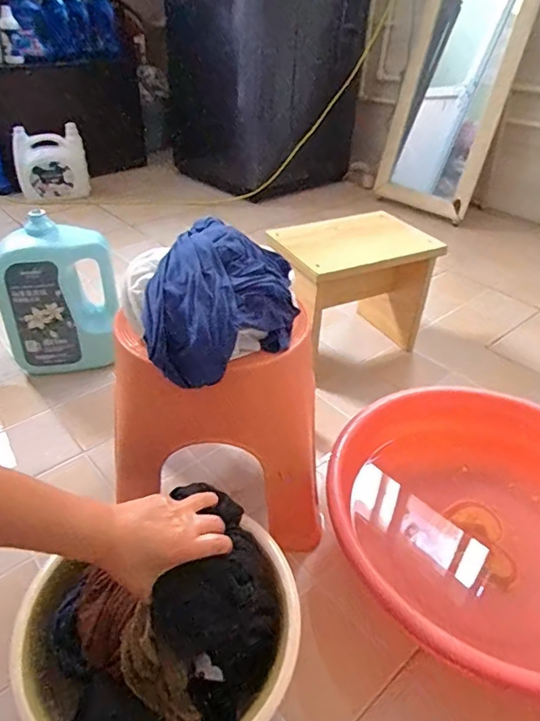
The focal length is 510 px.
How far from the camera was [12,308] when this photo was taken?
0.98 meters

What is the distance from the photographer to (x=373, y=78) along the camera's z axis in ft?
6.99

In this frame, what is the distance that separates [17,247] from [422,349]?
0.97m

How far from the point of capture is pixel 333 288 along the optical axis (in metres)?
1.05

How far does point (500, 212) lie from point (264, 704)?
1984mm

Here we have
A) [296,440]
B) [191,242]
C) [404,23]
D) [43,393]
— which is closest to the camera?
[191,242]

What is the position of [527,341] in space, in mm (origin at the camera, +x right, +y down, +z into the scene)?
(652, -51, 1319)

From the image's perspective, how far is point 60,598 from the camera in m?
0.60

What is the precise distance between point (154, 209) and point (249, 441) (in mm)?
1571

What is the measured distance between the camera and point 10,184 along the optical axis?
6.426 ft

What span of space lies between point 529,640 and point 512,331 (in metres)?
0.81

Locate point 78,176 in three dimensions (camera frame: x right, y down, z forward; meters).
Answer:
(-0.758, -0.727, 1.964)

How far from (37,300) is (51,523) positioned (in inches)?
26.56

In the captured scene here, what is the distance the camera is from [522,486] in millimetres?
811

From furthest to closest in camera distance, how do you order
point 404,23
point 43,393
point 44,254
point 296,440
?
point 404,23 → point 43,393 → point 44,254 → point 296,440

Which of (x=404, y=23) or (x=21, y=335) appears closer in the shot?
(x=21, y=335)

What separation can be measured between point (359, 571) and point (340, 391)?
0.59 m

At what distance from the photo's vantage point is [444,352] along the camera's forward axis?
1.33 metres

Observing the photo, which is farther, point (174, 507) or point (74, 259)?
point (74, 259)

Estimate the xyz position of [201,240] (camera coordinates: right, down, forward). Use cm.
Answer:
(-8.6, -15.2, 63.5)

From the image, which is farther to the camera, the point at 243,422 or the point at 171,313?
the point at 243,422

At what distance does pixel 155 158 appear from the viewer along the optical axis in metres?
2.21

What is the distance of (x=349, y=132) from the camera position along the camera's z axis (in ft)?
7.23
